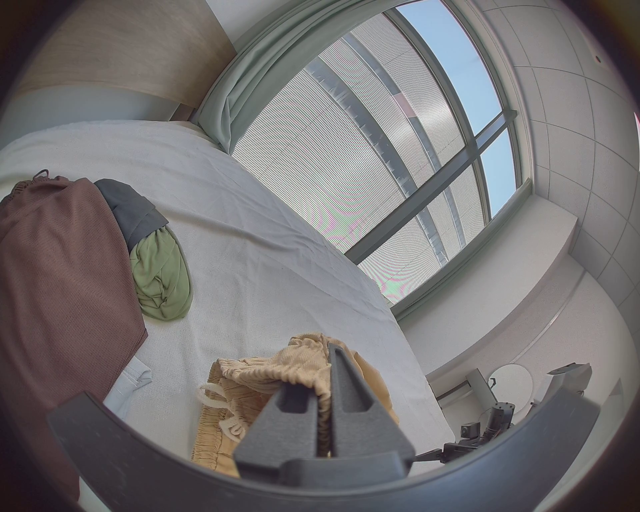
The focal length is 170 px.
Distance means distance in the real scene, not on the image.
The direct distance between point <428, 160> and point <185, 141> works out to 1.694 meters.
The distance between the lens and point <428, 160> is 1.225 meters.
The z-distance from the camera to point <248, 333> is 0.280 meters.
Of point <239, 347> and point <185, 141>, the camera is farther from point <185, 141>.
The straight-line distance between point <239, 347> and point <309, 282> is 0.366 meters.
